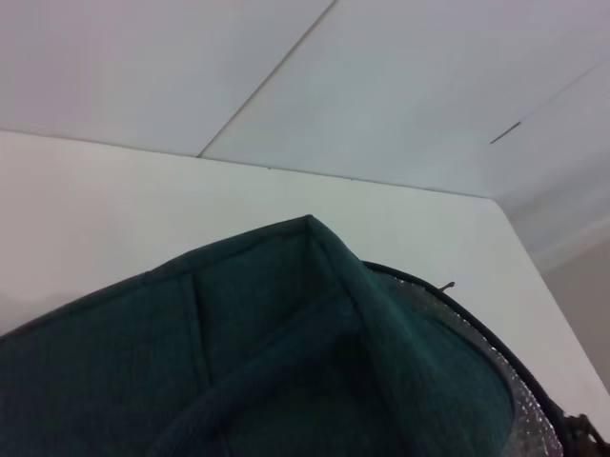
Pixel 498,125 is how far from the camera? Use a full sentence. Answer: Pixel 498,125 has a depth from the camera of 68.1 cm.
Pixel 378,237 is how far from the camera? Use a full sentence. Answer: Pixel 378,237 has a depth from the camera of 65.5 cm.
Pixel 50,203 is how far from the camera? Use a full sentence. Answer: Pixel 50,203 has a depth from the camera of 40.6 cm.
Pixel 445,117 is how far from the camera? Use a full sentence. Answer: Pixel 445,117 has a depth from the camera of 61.9 cm.
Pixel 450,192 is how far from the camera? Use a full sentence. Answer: Pixel 450,192 has a depth from the camera of 84.0 cm.
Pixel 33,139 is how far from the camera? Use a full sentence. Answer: Pixel 33,139 has a depth from the camera of 42.5 cm.
